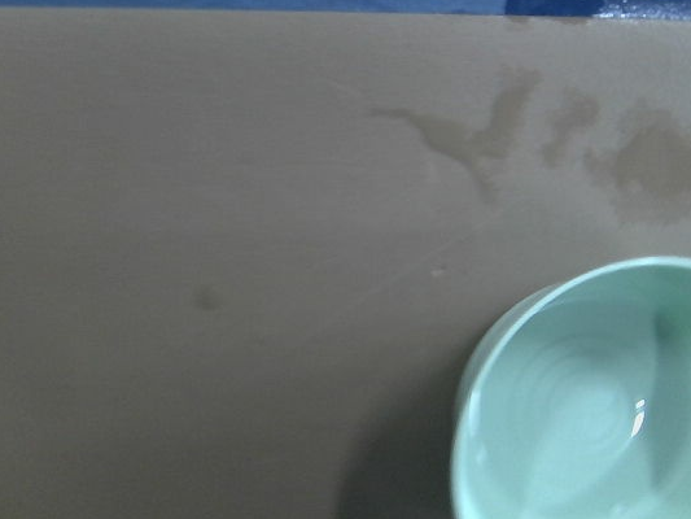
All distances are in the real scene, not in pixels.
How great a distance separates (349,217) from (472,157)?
4.9cm

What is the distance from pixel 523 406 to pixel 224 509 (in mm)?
111

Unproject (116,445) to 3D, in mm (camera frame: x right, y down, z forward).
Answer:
(-79, 64, 211)

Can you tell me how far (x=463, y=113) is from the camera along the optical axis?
0.212 m

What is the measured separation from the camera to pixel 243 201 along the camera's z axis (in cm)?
20.9

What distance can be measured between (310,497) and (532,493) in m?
0.079

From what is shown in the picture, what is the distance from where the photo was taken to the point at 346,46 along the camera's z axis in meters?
0.209

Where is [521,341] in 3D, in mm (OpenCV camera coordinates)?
(61, 29, 208)

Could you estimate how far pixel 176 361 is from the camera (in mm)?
211

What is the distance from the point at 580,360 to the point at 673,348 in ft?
0.109

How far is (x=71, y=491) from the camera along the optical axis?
211mm

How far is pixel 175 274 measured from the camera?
209 mm

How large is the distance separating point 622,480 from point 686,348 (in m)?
0.053

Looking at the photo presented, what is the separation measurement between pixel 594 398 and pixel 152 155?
0.577 feet

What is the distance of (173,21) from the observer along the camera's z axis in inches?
8.05

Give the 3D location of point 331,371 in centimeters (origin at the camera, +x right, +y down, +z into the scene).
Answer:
(-0.5, 4.0, 21.4)

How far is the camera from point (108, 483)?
21.1 cm

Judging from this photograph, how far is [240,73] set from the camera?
0.678 feet
